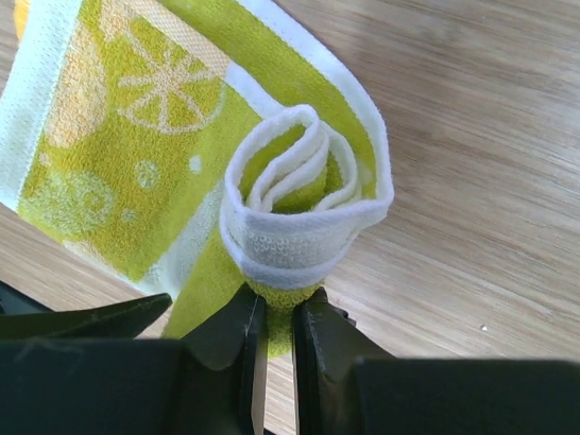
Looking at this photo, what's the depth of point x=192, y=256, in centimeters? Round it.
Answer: I'd say 18 cm.
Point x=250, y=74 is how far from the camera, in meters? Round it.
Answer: Roughly 0.14 m.
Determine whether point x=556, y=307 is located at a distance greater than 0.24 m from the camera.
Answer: no
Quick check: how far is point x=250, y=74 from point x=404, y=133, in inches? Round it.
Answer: Around 2 in.
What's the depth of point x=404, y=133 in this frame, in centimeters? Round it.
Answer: That's 13 cm.
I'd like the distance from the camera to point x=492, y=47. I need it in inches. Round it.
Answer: Point x=492, y=47 sits about 4 in away.
